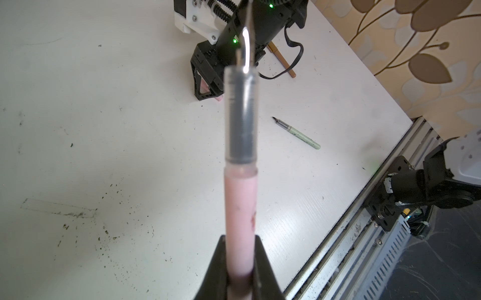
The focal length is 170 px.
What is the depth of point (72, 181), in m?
0.242
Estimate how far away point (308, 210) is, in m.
0.326
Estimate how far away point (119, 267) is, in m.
0.226
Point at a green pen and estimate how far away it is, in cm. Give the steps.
Location: (283, 124)
Opposite edges: (272, 117), (319, 148)
Size in pixels = sqrt((319 - 272)^2 + (148 - 117)^2) = 56 px
True size: about 12.4 cm
Depth = focal length * true size / size in pixels = 170 * 12.4 / 56 = 37.6 cm
